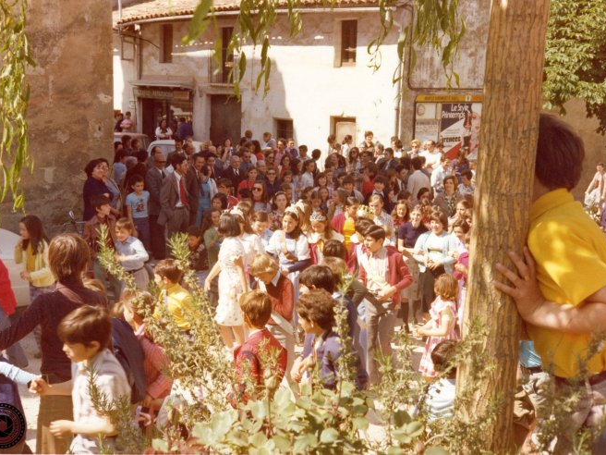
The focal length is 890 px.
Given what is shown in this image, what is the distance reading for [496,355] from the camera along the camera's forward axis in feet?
10.1

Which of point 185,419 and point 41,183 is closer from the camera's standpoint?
point 185,419

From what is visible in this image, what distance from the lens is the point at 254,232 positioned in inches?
392

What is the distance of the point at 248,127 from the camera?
28209 mm

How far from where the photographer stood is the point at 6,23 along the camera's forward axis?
4.58 metres

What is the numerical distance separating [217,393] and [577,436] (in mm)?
1264

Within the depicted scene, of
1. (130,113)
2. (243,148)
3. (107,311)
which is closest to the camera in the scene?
(107,311)

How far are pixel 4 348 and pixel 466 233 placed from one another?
586cm

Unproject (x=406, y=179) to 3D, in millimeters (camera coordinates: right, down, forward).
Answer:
(2007, -919, 17122)

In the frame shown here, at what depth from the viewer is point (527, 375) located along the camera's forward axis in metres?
3.53

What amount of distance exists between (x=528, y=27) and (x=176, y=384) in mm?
1932

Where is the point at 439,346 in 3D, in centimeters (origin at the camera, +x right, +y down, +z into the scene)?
(83, 73, 543)

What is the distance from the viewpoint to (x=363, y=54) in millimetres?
24573

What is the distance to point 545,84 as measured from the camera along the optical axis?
76.2ft

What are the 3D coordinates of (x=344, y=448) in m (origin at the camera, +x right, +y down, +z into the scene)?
(0.13, 0.67, 2.71)

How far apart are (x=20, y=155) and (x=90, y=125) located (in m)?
10.1

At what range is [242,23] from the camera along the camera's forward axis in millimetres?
3624

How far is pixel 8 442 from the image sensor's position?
17.5ft

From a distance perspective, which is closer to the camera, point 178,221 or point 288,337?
point 288,337

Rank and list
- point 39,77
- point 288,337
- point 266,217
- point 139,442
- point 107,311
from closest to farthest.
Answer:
point 139,442, point 107,311, point 288,337, point 266,217, point 39,77

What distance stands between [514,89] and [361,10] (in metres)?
21.7

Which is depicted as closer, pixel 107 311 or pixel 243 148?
pixel 107 311

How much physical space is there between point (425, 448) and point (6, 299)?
19.9 feet
